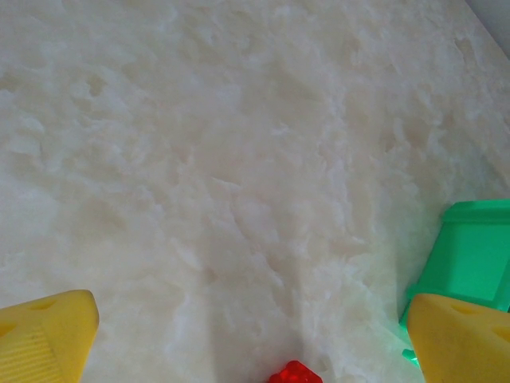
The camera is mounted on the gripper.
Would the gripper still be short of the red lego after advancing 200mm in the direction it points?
no
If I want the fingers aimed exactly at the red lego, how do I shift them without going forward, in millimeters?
right by 32 / down by 143
